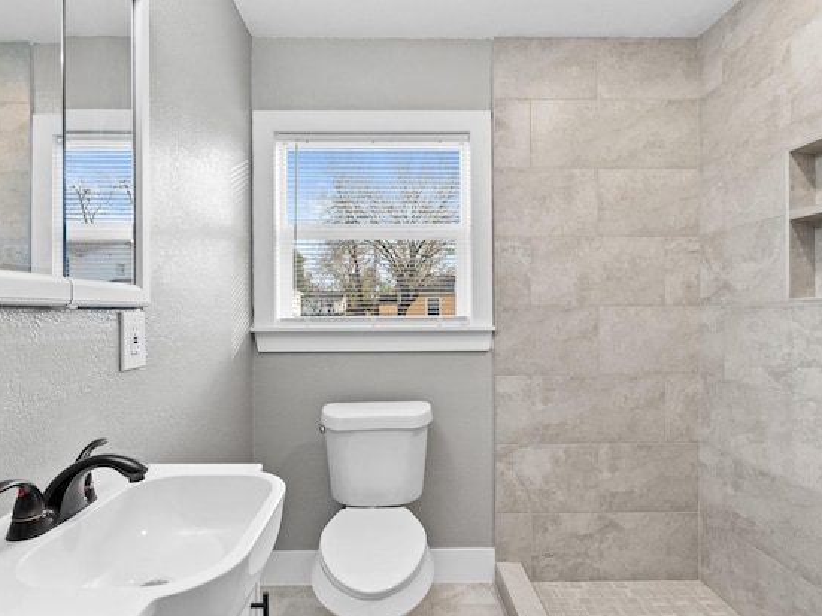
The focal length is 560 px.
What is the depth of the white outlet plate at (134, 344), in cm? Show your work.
Endpoints: (132, 309), (133, 370)
Physical span ≈ 13.6 cm
Span in the image = √((133 - 132)² + (370 - 309)²) = 61 px
Distance = focal length · physical span / span in the image = 560 · 13.6 / 61 = 124.9 cm
